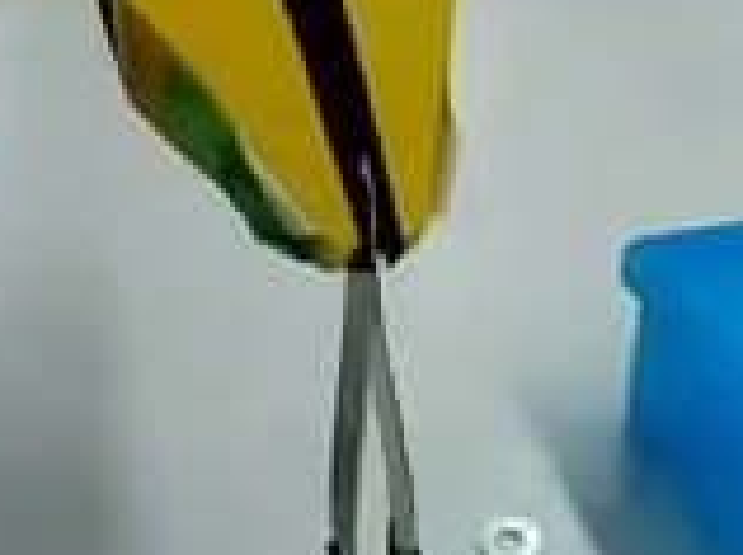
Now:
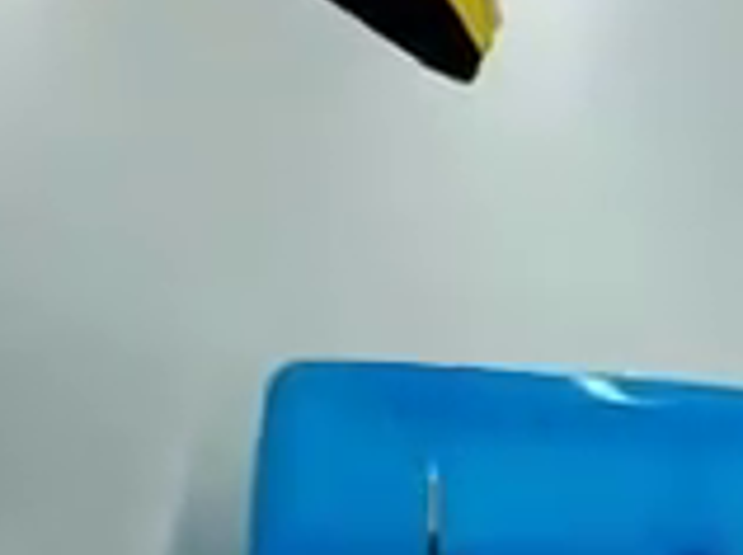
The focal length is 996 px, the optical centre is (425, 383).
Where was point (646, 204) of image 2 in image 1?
[702, 127]
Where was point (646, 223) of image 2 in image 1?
[712, 140]
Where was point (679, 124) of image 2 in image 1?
[686, 65]
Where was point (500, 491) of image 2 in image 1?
out of view
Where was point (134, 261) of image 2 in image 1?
hidden
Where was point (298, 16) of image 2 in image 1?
hidden
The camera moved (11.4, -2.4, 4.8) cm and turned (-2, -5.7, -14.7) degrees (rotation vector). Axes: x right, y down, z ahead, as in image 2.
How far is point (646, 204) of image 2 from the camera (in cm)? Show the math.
Same point in image 1: (702, 127)
Lens distortion: too large to triangulate
Estimated depth ~ 36.8 cm
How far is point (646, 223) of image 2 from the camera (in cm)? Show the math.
Same point in image 1: (712, 140)
Lens distortion: too large to triangulate
Estimated depth ~ 35.7 cm
